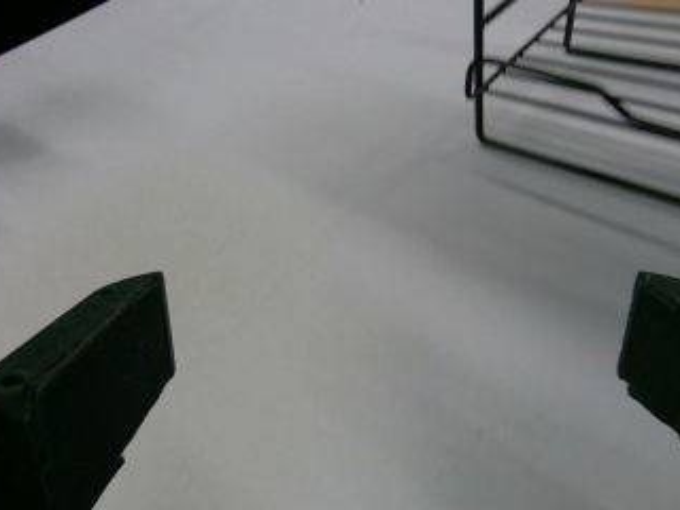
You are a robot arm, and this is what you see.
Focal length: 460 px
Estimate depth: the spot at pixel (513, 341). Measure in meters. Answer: 0.176 m or so.
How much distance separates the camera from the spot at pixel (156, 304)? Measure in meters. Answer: Looks like 0.086 m.
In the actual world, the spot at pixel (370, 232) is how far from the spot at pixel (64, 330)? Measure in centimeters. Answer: Around 17.0 cm.
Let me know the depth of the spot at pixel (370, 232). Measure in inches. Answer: 9.0 in or so.
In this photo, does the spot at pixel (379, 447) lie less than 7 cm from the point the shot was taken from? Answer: no
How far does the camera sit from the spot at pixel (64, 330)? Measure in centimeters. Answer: That's 7.0 cm.
